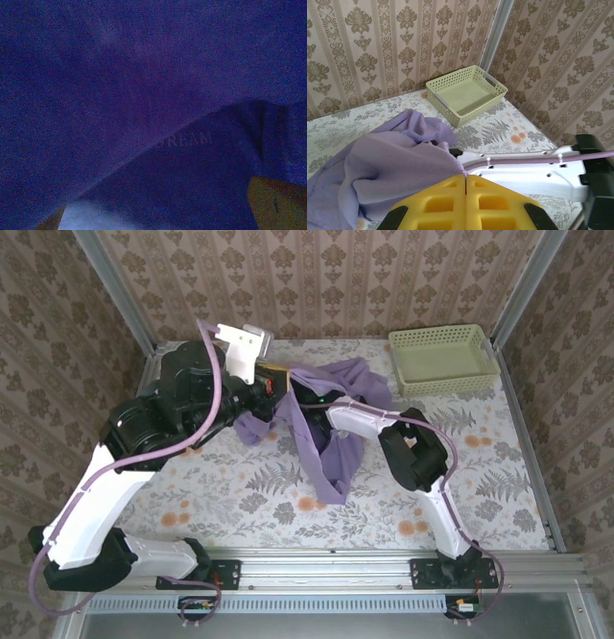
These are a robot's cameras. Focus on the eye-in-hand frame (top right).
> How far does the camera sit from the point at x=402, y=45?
About 641 millimetres.
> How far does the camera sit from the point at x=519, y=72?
About 846 millimetres.
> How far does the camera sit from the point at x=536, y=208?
About 61 millimetres.
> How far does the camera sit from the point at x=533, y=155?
About 270 millimetres.
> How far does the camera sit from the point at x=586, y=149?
About 248 millimetres.
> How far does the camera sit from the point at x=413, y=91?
About 811 millimetres.
